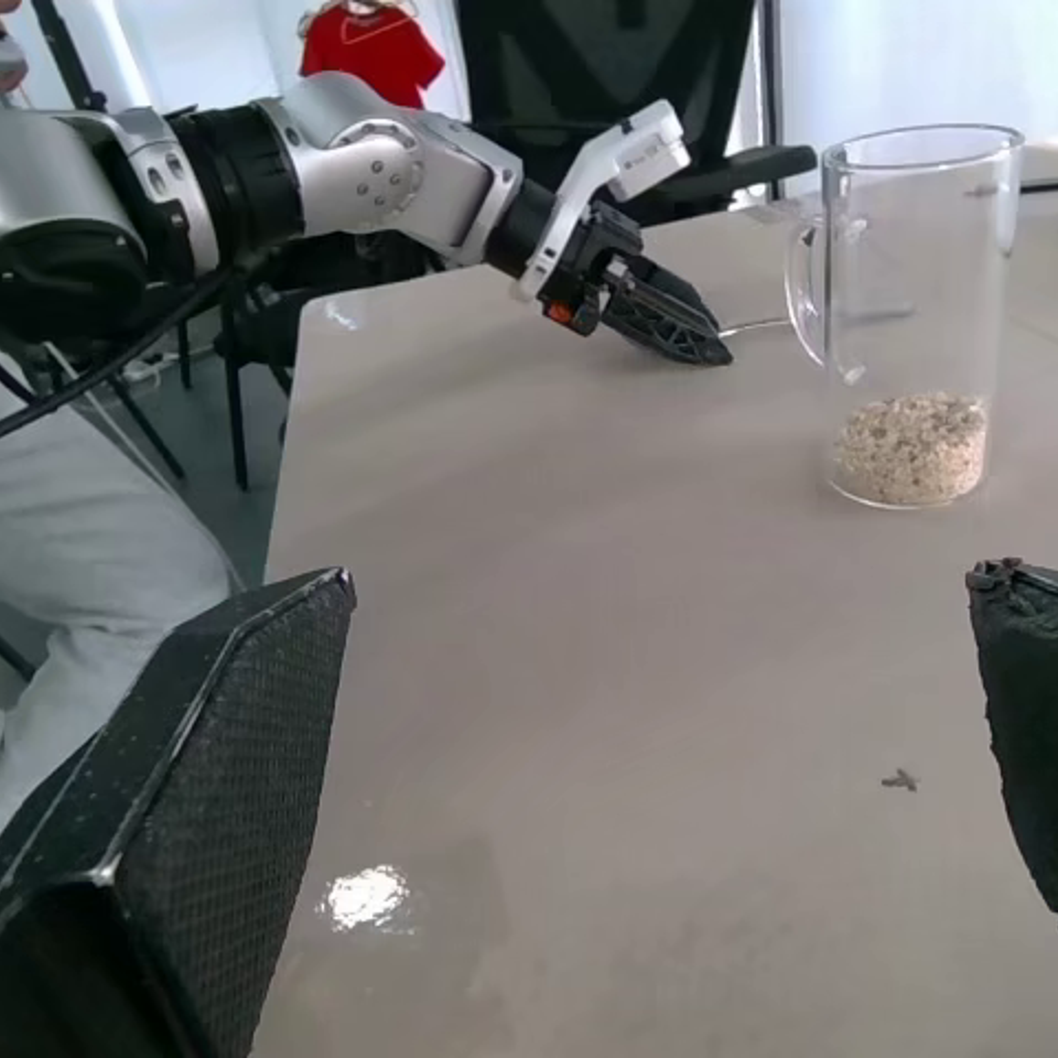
Question: Is the little oatmeal's width under 69 millimetres?
A) Yes
B) No
Answer: A)

Question: Depth of the little oatmeal from the viewer?
A) 1441 millimetres
B) 665 millimetres
C) 3124 millimetres
D) 307 millimetres
Answer: D)

